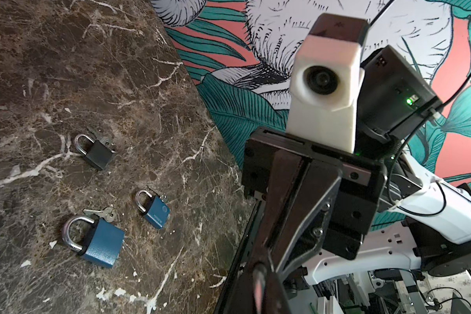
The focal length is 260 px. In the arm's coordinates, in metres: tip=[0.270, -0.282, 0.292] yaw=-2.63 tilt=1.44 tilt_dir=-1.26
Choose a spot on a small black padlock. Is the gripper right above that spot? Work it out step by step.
Small black padlock: at (98, 156)
Going straight down, the gripper lands: below the picture
Offset right in the picture ~ 0.018 m
Offset up in the picture ~ 0.225 m
Picture right, in the arm's axes = (cos(yaw), sin(yaw)) = (cos(-2.63), sin(-2.63)) = (-0.872, -0.490)
Picture up, in the arm's axes = (-sin(yaw), cos(yaw)) = (0.490, -0.872)
Move = offset right * picture right + offset up * picture up = 0.018 * (-0.872, -0.490) + 0.225 * (0.490, -0.872) = (0.095, -0.205) m
Goal = tip + move = (0.270, -0.282) + (0.095, -0.205) = (0.365, -0.487) m
Length of the move = sqrt(0.095**2 + (-0.205)**2) = 0.226 m
Lined up (within 0.02 m)? 0.226 >= 0.02, so no
